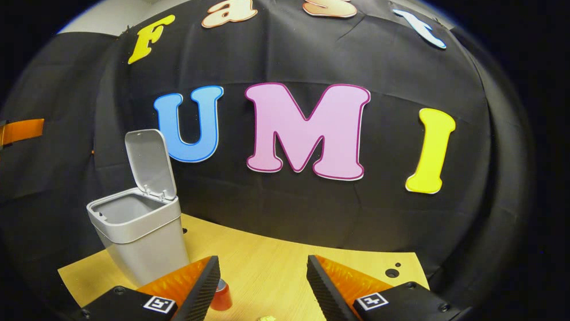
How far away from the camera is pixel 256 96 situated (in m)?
0.536

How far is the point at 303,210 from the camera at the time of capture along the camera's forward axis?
1.917 feet

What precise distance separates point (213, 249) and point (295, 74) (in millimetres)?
702

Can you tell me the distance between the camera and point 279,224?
0.623 meters

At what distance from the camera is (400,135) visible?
0.456 m

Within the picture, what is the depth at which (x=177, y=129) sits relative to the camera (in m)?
0.624

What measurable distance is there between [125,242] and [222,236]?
44.7 centimetres

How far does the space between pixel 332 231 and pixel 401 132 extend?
16.80 inches

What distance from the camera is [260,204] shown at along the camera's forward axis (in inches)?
24.43

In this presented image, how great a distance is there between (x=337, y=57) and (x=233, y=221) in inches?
30.29

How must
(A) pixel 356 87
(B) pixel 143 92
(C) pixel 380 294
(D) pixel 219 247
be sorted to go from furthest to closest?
(B) pixel 143 92
(D) pixel 219 247
(A) pixel 356 87
(C) pixel 380 294

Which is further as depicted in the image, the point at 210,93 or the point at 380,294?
the point at 210,93

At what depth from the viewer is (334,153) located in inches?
20.36

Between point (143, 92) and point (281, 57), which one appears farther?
point (143, 92)

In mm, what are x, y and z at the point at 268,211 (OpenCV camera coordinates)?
(-54, 204, 621)

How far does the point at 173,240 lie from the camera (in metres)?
0.336

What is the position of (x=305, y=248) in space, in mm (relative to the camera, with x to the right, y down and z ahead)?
(85, 360, 594)

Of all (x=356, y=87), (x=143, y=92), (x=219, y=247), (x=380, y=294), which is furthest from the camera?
(x=143, y=92)

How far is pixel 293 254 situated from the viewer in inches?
22.03

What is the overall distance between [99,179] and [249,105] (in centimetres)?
91.9

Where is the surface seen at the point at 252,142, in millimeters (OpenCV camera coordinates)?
(-101, -68, 576)

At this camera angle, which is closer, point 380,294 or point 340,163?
point 380,294

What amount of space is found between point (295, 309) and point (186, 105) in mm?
832
